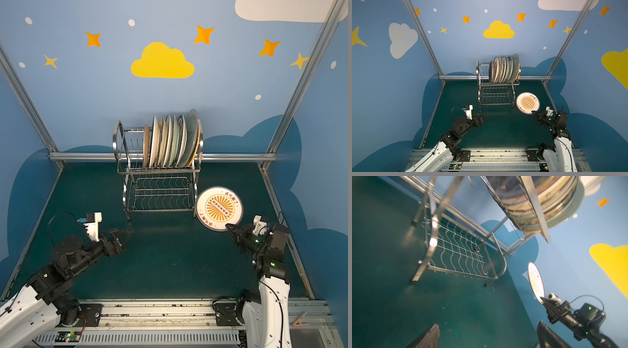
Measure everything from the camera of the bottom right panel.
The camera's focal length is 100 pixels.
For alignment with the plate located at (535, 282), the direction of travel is right.
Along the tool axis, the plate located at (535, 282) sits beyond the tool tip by 12 in.
